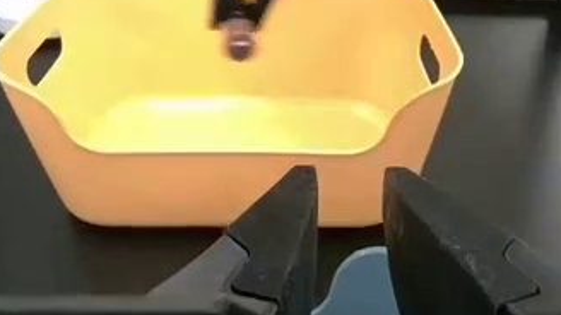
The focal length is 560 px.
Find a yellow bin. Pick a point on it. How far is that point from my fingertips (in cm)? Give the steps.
Where the fingertips would meet: at (352, 196), depth ≈ 11.0 cm
Yellow bin: at (142, 154), depth ≈ 33.7 cm
Ahead = object depth - fingertip depth = 33.7 - 11.0 = 22.7 cm
Right of the fingertips ≈ -10.6 cm
Down from the fingertips ≈ 1.5 cm
Straight-line distance = √(ahead² + right² + down²) = √(22.7² + (-10.6)² + 1.5²) = 25.1 cm
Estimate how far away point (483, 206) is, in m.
0.404
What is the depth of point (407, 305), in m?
0.087
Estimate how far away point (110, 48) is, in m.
0.482
